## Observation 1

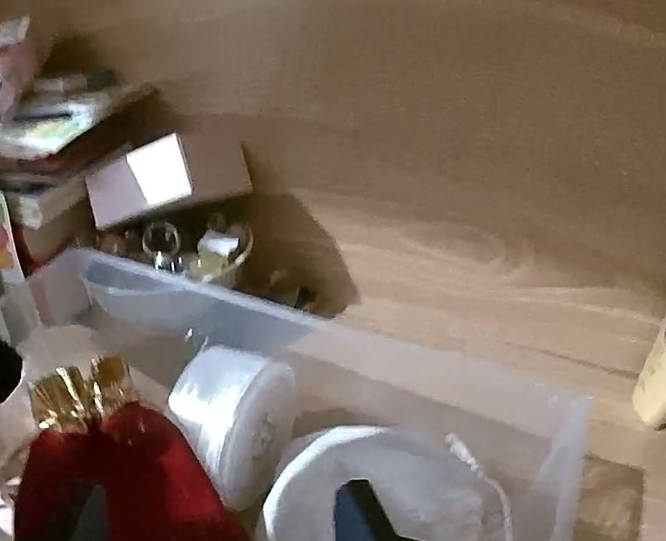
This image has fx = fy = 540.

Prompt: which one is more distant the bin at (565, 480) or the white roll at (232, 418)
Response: the white roll

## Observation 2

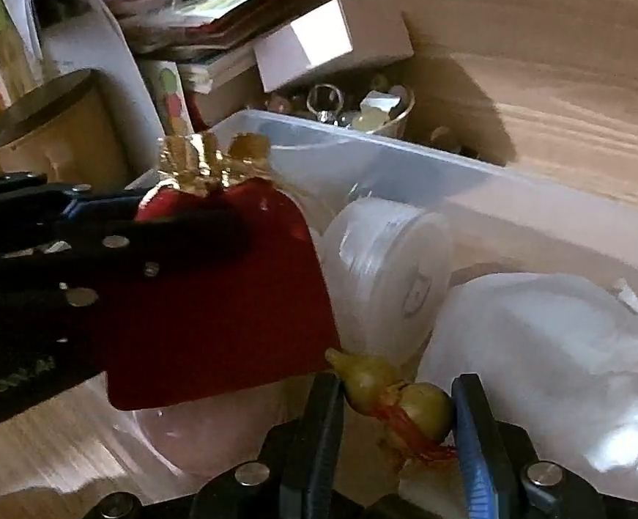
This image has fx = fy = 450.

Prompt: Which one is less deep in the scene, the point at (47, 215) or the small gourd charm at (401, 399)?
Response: the small gourd charm at (401, 399)

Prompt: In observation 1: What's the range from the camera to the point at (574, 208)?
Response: 29.1 cm

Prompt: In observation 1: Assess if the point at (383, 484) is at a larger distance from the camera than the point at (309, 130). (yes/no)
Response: no

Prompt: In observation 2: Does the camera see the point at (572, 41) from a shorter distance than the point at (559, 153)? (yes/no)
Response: yes

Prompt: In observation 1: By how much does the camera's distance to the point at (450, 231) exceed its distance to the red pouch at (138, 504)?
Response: 15.8 cm

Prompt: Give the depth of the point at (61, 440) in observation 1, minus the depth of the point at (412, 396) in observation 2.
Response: 4.4 cm

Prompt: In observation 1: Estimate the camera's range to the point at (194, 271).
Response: 28.6 cm

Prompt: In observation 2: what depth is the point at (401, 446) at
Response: 10.8 cm

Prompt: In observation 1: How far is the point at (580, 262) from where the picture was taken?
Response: 30.4 cm

